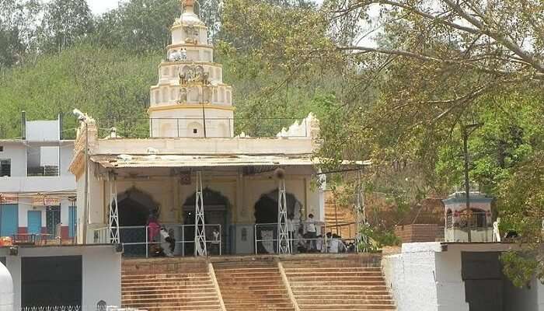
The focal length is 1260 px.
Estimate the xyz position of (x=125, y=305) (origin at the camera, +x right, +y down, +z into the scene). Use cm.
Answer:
(-362, 370, 3111)

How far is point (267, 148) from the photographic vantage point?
131 feet

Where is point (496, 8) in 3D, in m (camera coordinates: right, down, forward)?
(4.22, -2.76, 23.61)

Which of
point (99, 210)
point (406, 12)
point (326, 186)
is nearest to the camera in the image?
point (406, 12)

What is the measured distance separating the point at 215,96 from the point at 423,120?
1979cm

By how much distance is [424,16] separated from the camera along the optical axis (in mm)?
24016

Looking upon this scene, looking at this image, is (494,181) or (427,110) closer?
(427,110)

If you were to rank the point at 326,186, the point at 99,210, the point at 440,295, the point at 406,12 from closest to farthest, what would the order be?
the point at 406,12, the point at 440,295, the point at 99,210, the point at 326,186

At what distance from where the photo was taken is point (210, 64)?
44062 mm

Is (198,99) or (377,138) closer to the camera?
(377,138)

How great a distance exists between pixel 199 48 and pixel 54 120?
21.7 m

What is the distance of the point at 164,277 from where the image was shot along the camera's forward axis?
3300cm

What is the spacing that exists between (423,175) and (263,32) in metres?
4.81

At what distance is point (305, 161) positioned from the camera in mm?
36281

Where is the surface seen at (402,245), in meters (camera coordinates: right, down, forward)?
(3.44, 2.37, 33.25)

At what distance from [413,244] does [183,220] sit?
10.6 meters

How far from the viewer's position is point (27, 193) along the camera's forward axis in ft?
189

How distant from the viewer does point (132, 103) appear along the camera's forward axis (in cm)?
7575

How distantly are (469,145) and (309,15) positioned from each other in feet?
62.5

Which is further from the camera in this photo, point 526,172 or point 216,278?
point 216,278

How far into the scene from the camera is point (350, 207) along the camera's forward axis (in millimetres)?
46250

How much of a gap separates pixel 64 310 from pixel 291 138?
1297 centimetres

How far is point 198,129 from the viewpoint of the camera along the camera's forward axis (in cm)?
4341
